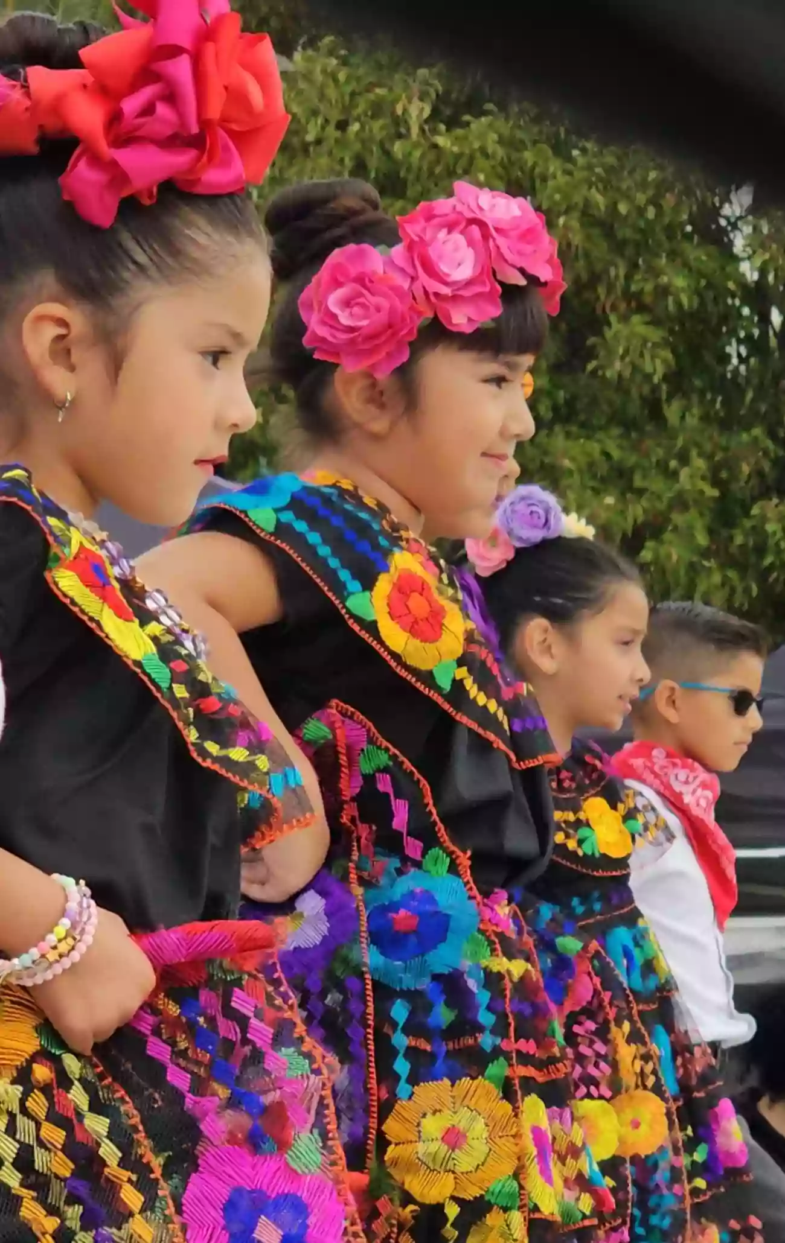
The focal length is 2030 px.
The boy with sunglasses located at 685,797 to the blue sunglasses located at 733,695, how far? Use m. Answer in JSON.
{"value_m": 0.22}
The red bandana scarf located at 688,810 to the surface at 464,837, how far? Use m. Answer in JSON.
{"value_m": 0.58}
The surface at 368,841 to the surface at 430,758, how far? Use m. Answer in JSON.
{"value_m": 0.08}
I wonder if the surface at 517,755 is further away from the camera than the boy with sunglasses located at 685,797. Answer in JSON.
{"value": false}
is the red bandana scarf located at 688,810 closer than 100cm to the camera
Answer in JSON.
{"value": false}
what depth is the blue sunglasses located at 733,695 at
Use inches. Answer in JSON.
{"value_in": 89}
